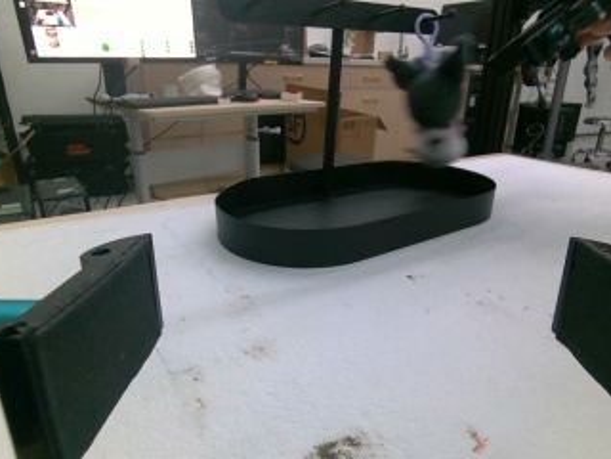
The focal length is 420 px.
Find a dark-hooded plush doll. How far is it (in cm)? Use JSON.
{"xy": [428, 77], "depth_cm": 41.5}
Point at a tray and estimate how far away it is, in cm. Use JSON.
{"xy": [316, 218], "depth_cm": 40.1}
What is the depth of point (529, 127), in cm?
359.5
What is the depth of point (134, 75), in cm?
173.5
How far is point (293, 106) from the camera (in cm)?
166.1
